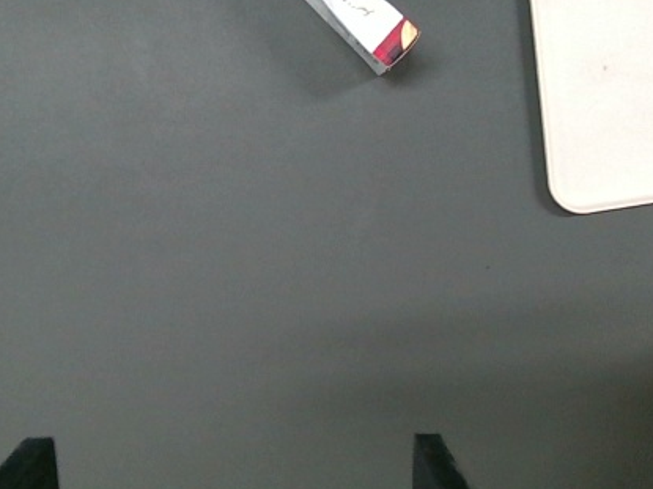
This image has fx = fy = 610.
Prompt: What is the distance between the camera and the tray @ [647, 63]?
Response: 61.2 cm

Prompt: What distance separates point [510, 112] from the camera?
Response: 61.0 cm

Prompt: What's the camera's distance to point [332, 308]?
Response: 62.5 cm

Prompt: How far away from the viewer does point [14, 131] sit?
Response: 57.6 cm

Prompt: distance camera point [375, 277]
Response: 62.3 cm

Prompt: How far into the scene is point [422, 288], counting from the camera?
Response: 62.8 cm

